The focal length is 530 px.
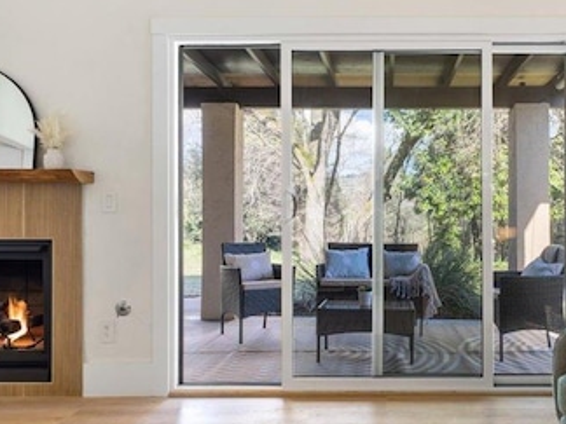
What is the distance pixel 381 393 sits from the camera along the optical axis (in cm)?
298

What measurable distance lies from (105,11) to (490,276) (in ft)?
9.01

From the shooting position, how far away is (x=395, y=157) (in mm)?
3107

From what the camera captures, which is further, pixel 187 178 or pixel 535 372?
pixel 187 178

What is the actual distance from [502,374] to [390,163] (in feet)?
4.72

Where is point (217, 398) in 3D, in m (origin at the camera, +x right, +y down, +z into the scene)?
(-0.35, 1.07, 3.11)

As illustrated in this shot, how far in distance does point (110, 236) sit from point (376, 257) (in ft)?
5.14

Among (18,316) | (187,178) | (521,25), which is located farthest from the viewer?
(187,178)

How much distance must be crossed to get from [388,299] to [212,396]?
1.16 metres

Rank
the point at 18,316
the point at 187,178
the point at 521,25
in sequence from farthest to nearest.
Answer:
the point at 187,178
the point at 18,316
the point at 521,25

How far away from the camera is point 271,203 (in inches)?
229

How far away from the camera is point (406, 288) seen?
10.1 ft

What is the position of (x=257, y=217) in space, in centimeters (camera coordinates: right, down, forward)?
(-23, 6, 575)

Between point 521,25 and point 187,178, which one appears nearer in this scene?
point 521,25

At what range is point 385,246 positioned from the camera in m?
3.10

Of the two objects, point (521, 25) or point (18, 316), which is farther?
point (18, 316)

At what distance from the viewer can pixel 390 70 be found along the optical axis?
3.12 meters

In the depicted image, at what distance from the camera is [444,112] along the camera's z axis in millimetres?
3048

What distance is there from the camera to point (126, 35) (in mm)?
3322

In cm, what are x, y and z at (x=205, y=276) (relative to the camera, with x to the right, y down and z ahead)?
(-75, 67, 561)

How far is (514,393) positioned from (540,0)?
7.49 ft

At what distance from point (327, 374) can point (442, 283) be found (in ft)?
2.86

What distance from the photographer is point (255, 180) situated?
19.3 feet
